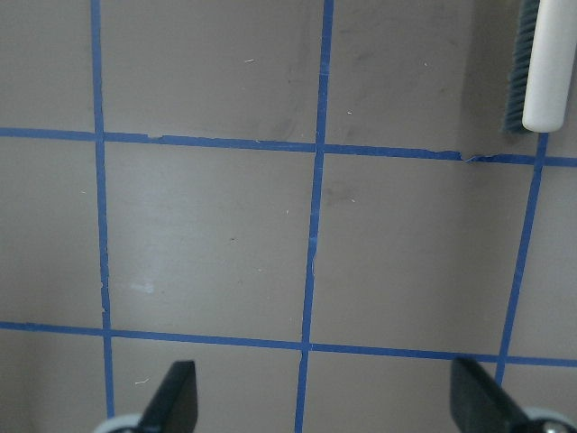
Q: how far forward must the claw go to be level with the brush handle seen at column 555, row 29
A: Still 0.233 metres.
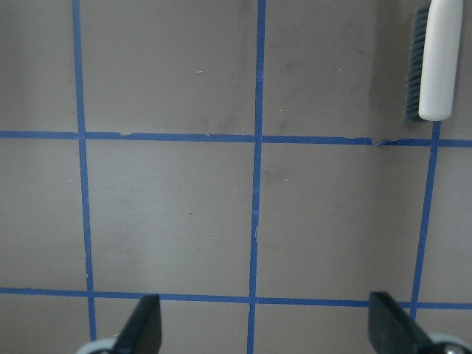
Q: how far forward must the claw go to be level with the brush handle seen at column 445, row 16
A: Still 0.243 metres.
